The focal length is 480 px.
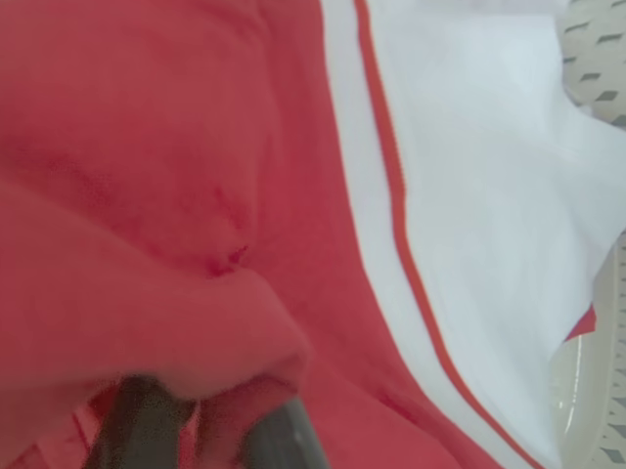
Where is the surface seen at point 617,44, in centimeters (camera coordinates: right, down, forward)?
(9.1, -5.7, 16.7)

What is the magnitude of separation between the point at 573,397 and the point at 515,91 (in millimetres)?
130

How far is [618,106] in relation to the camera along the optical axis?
17.9 centimetres

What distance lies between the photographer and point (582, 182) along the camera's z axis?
0.170 m

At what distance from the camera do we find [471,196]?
0.149m

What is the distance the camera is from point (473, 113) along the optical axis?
0.483 feet

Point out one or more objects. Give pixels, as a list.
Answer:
- clothing (66, 188)

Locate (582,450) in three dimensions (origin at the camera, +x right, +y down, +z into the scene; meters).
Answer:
(0.104, 0.085, 0.202)

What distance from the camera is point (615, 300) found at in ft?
0.651

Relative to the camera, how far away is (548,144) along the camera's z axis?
0.537 feet

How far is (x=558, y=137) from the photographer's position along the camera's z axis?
16.6 cm

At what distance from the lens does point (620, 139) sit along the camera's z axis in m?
0.173
